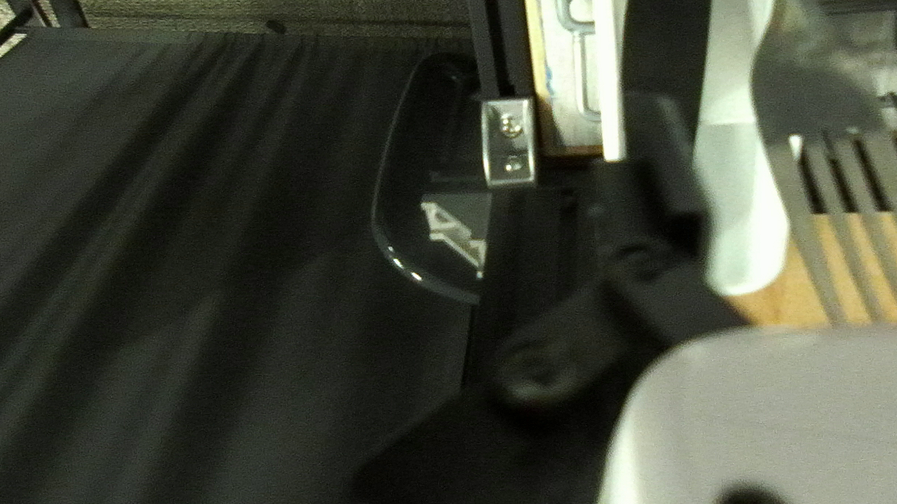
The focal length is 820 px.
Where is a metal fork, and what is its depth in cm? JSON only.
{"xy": [817, 110], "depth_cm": 15.4}
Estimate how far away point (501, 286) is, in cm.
28.5
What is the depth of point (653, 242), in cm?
11.8
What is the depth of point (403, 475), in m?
0.094
